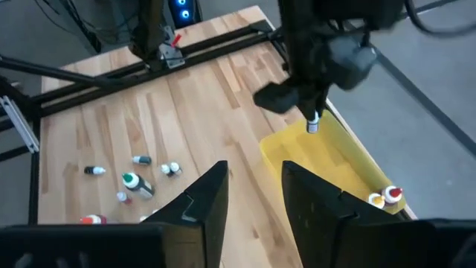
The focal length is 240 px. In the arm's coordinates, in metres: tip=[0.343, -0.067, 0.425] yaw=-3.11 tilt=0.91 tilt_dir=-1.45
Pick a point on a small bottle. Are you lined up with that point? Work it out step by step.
Small bottle: pixel (134, 182)
Going straight down, the gripper lands at: (268, 255)
Gap right in the image: about -0.253 m
Gap up in the image: about 0.123 m
Image right, in the arm's axes = (cos(yaw), sin(yaw)) = (cos(-3.11), sin(-3.11)) = (-1.000, -0.032)
Image up, in the arm's axes = (-sin(yaw), cos(yaw)) = (0.032, -1.000)
Move = gap right * image right + gap up * image up = -0.253 * (-1.000, -0.032) + 0.123 * (0.032, -1.000) = (0.257, -0.115) m
Target = tip + move = (0.343, -0.067) + (0.257, -0.115) = (0.600, -0.182) m
Length of the move = sqrt(0.257^2 + (-0.115)^2) = 0.282 m
Lined up (within 0.02 m)? 0.282 >= 0.02, so no
